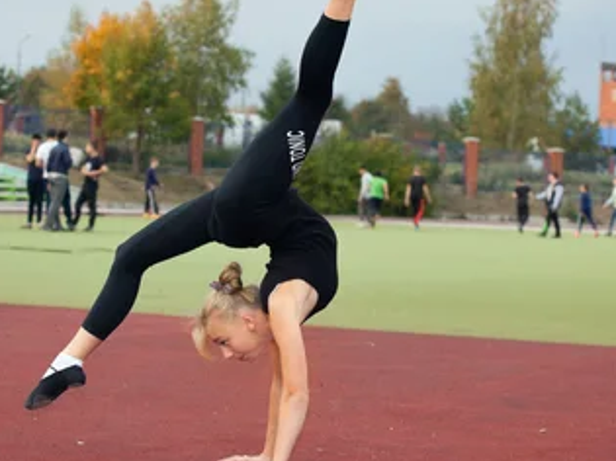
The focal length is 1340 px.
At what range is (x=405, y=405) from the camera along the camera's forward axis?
804cm

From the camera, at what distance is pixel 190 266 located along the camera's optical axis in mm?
19458

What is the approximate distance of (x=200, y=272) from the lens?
18335 mm

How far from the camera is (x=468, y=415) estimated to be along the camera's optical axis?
306 inches

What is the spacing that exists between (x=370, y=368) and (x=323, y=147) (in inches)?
1647

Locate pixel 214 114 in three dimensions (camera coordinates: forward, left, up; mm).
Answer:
(66785, 4686, 5808)

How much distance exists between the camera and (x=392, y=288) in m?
16.9

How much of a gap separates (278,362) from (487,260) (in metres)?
18.1

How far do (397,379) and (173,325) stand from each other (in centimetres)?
322

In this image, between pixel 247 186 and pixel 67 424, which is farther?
pixel 67 424

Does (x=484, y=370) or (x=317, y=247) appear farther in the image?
(x=484, y=370)

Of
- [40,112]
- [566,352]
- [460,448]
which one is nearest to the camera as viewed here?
[460,448]

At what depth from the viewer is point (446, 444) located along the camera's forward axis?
6.90 metres

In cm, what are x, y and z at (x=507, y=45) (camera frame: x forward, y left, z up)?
(7518, -1120, 1038)

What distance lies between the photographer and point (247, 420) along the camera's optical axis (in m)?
7.47

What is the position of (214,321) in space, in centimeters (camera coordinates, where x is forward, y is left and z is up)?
(581, 41, -39)

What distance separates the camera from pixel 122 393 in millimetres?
8102

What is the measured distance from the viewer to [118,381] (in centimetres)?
853

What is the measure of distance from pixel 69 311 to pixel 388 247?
15640 millimetres

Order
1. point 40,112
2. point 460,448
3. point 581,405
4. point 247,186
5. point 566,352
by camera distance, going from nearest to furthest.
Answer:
1. point 247,186
2. point 460,448
3. point 581,405
4. point 566,352
5. point 40,112

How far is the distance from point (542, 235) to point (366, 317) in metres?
25.4

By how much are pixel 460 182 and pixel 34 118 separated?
18.6 m

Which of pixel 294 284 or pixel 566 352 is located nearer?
pixel 294 284
